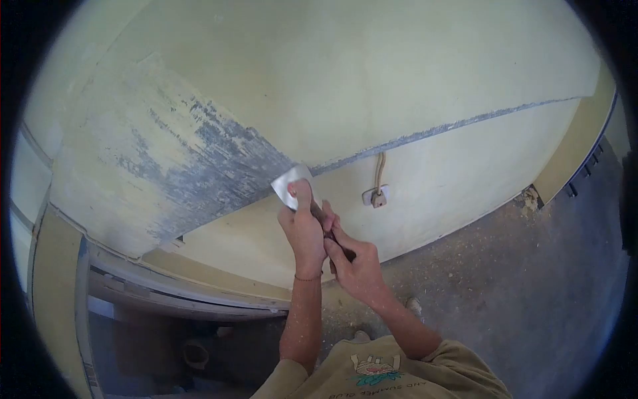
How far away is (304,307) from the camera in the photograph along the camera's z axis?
291 mm

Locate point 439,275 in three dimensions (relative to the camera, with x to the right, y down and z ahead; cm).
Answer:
(82.8, 52.3, 123.3)

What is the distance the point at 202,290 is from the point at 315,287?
2.186ft

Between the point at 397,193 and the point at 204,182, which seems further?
the point at 397,193

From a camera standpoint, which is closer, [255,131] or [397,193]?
[255,131]

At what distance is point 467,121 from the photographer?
28.5cm

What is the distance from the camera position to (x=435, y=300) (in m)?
1.17

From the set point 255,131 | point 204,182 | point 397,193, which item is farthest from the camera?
point 397,193

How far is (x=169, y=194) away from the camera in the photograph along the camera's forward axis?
10.34 inches

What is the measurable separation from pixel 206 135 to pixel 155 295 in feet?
2.37

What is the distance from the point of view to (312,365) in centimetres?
31.0

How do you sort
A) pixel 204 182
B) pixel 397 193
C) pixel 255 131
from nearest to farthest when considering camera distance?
1. pixel 255 131
2. pixel 204 182
3. pixel 397 193

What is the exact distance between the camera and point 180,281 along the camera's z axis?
0.59 meters

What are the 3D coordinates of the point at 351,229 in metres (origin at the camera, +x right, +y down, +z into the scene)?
(0.098, 0.097, 0.744)

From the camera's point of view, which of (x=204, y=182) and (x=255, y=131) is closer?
(x=255, y=131)

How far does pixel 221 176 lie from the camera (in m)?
0.27

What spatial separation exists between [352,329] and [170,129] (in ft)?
5.09

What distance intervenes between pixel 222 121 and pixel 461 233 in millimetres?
1661

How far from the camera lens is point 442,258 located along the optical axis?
128.6 cm

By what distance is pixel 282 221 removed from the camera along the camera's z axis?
30.0 centimetres

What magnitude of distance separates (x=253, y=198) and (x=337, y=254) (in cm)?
16.4

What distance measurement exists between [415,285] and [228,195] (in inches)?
54.83

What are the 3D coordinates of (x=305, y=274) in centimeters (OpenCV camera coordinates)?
(-2.7, 10.3, 28.1)
